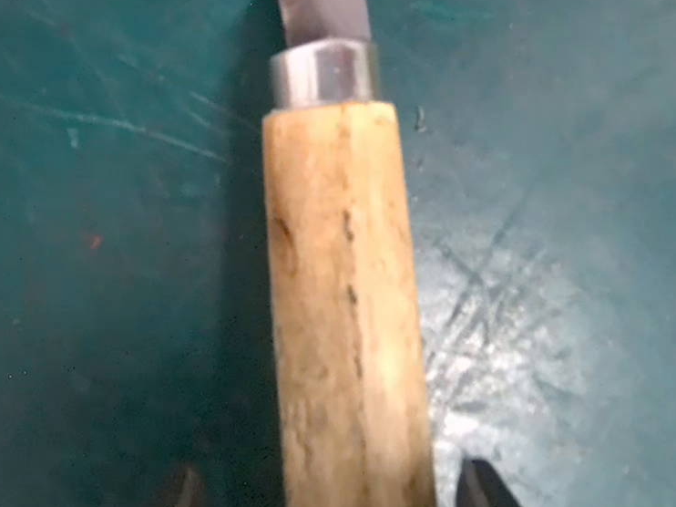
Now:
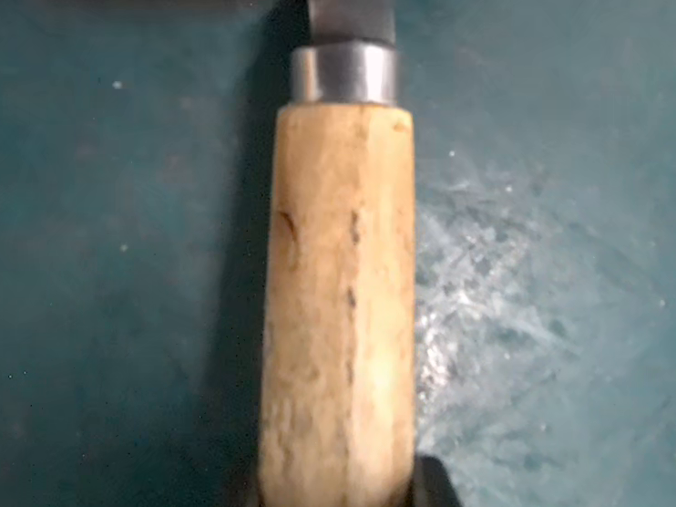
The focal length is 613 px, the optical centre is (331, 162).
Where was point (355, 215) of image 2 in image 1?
moved
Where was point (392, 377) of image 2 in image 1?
moved
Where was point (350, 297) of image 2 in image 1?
moved
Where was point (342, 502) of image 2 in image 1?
moved
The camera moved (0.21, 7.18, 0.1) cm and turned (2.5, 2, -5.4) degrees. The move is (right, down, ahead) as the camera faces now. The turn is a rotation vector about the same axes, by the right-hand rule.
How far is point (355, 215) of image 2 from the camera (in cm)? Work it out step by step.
In image 1: it moved, so can't triangulate
Estimated depth ≈ 7.9 cm
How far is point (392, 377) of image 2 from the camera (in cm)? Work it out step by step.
In image 1: it moved, so can't triangulate
Estimated depth ≈ 7.7 cm
